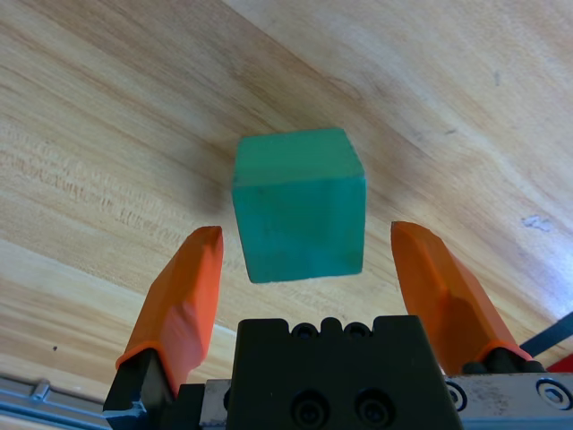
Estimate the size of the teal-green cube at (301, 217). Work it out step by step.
Actual span ≈ 5.4 cm
Opposite edges: (293, 133), (308, 278)
Span in the image = √((308 − 293)² + (278 − 133)²) = 146 px
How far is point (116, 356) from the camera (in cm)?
21.3
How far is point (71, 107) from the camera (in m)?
0.129
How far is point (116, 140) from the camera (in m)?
0.136
